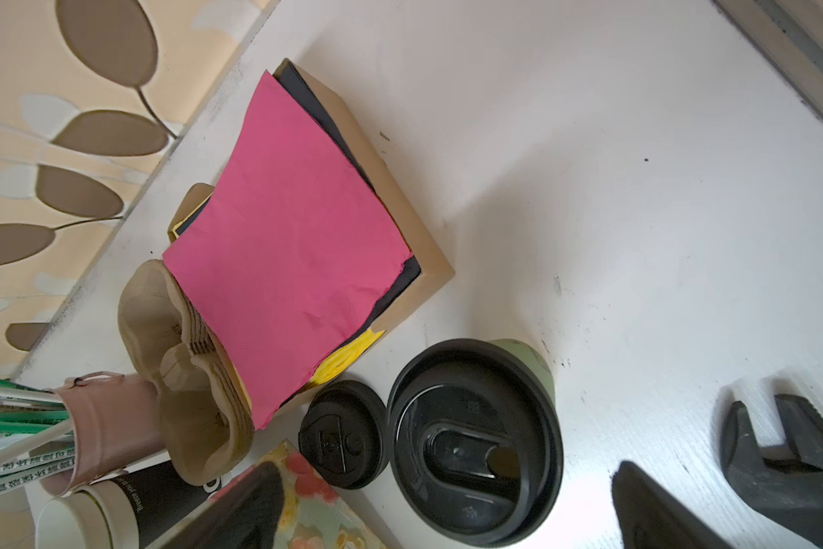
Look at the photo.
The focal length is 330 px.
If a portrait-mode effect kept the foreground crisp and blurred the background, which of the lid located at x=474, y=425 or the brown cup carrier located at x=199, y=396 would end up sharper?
the lid
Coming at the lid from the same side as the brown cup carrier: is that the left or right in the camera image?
left
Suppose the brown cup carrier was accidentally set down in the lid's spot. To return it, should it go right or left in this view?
left
